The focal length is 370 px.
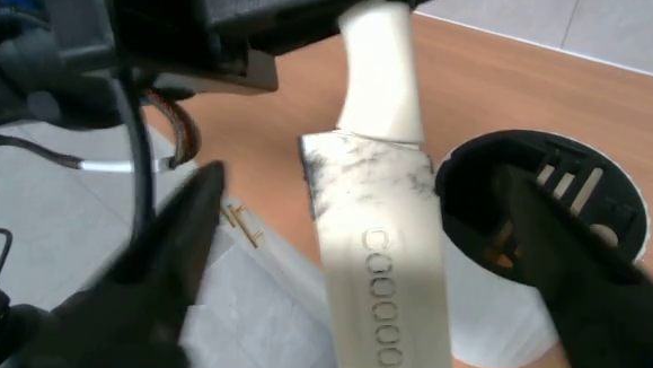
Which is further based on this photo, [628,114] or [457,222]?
[628,114]

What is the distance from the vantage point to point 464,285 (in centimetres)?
26.9

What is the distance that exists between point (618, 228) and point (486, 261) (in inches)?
3.81

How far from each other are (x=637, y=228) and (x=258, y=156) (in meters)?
0.54

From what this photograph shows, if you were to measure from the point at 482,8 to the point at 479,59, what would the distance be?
0.11 m

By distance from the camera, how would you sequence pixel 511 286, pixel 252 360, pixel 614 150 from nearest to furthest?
pixel 511 286, pixel 614 150, pixel 252 360

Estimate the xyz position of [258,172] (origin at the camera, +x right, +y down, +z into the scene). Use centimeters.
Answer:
(-11.6, -2.0, 63.3)

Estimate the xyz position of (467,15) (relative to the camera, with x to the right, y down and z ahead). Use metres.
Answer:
(0.294, -0.352, 0.753)

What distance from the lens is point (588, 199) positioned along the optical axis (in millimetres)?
271

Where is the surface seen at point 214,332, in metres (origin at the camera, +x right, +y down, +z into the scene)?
(-0.404, 0.538, 1.338)

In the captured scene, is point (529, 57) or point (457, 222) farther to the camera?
point (529, 57)

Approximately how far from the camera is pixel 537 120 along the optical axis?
598mm

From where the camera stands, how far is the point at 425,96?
668 mm

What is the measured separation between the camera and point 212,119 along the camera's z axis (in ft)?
2.50

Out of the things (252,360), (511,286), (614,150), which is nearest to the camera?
(511,286)

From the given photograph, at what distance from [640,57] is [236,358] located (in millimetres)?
1339

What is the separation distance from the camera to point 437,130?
60.9cm

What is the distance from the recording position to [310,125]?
68.6 centimetres

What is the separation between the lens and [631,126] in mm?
552

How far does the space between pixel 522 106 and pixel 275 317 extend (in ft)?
3.43

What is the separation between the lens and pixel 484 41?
0.75 metres

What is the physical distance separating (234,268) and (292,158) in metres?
0.95

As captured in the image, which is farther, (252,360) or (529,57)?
(252,360)
